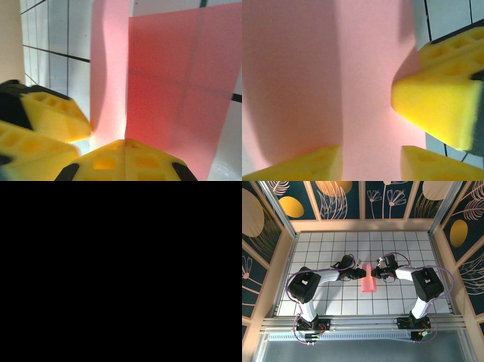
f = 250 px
| jaw tip to the paper at (294,28) distance (centimeters) | 6 |
